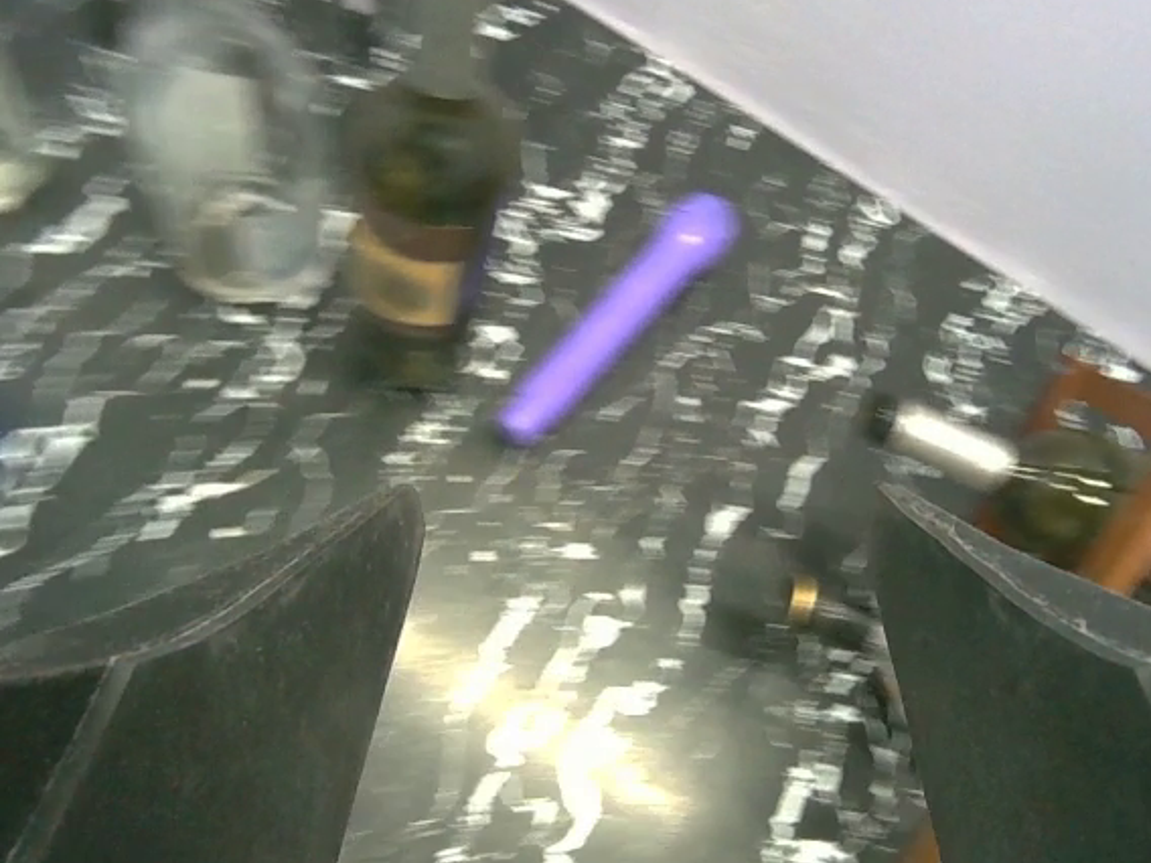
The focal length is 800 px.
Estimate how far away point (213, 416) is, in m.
0.45
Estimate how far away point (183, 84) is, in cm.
34.9
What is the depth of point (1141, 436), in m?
0.37
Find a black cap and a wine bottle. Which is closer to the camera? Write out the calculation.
Black cap: at (880, 410), depth ≈ 38.7 cm
Wine bottle: at (434, 146), depth ≈ 31.9 cm
Compare the depths: 31.9 < 38.7
Answer: wine bottle
